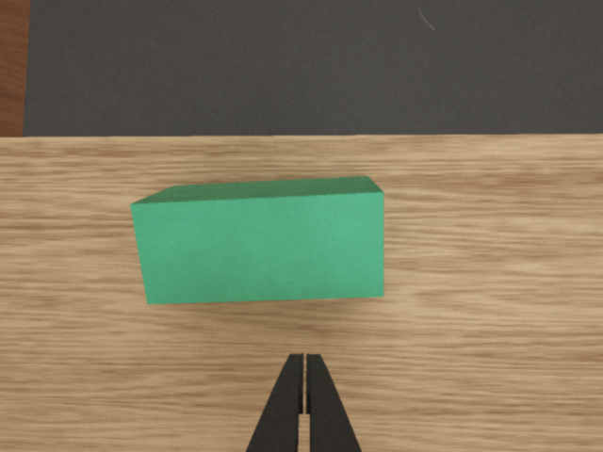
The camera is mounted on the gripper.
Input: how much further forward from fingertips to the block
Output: About 43 mm.
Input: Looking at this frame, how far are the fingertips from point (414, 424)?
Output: That's about 187 mm.
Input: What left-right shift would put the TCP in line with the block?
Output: Maybe 23 mm to the left.
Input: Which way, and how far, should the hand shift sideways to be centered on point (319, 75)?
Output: 8 mm to the right, roughly.
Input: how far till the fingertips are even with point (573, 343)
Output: Still 102 mm.
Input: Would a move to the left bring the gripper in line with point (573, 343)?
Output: No.
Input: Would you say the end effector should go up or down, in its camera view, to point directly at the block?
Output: Move the hand up.
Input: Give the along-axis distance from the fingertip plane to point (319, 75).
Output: Around 109 mm forward.
